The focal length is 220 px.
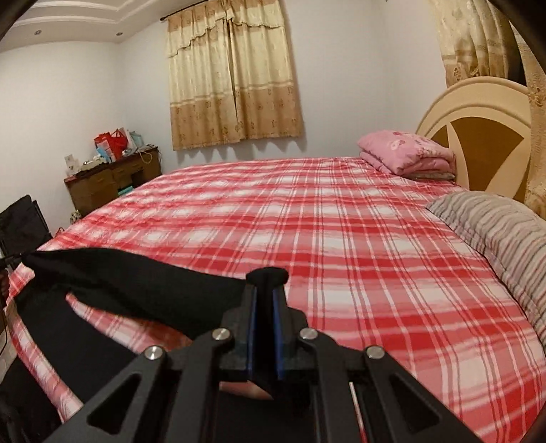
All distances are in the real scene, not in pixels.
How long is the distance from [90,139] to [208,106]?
1563 millimetres

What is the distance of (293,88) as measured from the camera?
2007 millimetres

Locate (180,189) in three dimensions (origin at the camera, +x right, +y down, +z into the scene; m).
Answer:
(-0.450, -0.164, 0.995)

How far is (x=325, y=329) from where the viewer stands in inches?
10.04

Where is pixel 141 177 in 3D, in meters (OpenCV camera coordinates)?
(-1.610, -0.569, 2.316)

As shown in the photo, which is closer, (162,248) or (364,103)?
(162,248)

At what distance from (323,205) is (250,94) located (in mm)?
1998

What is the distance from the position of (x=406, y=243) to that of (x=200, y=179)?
1020mm

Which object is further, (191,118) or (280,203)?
(191,118)

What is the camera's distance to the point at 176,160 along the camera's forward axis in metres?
2.58

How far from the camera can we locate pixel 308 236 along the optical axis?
1.637 feet

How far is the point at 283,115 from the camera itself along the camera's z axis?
2.16 metres

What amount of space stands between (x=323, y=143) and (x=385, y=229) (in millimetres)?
2002

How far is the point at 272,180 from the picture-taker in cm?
94.0

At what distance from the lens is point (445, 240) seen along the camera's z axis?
409 millimetres

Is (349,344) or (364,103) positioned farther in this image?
(364,103)

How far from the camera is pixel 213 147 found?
2467 millimetres
